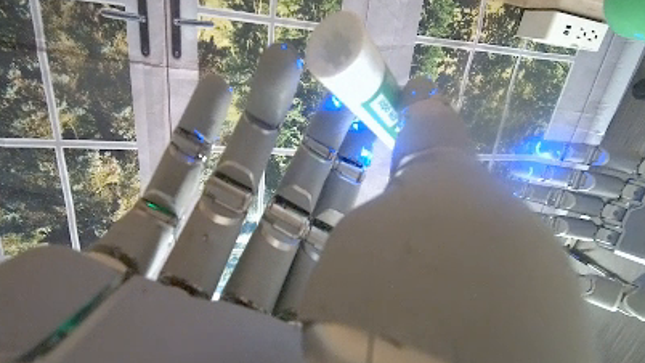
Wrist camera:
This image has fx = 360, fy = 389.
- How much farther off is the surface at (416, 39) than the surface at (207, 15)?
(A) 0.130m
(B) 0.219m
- A
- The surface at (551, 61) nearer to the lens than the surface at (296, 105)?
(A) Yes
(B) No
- B
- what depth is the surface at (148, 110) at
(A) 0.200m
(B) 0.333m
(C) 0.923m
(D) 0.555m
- D
